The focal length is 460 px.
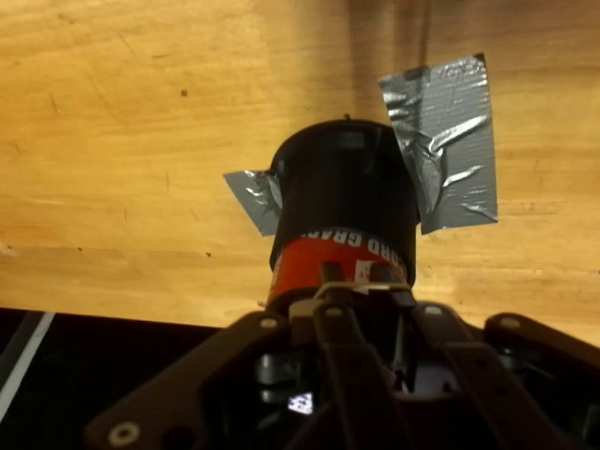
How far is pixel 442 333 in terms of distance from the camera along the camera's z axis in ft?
0.385

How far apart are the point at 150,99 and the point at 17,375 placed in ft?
2.587

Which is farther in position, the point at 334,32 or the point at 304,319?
the point at 334,32

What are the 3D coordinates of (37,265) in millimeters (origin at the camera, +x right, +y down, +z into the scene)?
(-298, 47, 505)

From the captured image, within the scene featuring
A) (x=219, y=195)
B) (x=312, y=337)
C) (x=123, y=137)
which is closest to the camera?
(x=312, y=337)

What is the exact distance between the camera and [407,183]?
26.8 cm

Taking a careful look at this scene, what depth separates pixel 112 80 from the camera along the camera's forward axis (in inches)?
10.34

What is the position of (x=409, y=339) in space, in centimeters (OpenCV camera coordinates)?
(3.0, 3.1, 12.8)

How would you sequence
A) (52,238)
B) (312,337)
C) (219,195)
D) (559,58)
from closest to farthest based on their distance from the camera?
(312,337)
(559,58)
(219,195)
(52,238)

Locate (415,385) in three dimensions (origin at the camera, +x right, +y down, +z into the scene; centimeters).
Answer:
(3.0, 4.2, 12.2)

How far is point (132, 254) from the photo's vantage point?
44.2 cm

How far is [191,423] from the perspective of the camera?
3.37 inches

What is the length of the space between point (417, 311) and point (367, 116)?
151mm

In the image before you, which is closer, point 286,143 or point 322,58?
point 322,58

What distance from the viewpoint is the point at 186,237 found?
1.294 feet

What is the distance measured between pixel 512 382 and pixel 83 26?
250 mm

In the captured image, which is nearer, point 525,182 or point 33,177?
point 525,182

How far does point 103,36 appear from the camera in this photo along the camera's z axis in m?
0.238

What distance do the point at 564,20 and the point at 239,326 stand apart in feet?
0.612

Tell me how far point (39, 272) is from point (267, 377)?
1.647 ft

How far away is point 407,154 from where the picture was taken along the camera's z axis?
0.263 meters

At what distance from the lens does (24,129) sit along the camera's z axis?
313mm

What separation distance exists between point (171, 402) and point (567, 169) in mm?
253
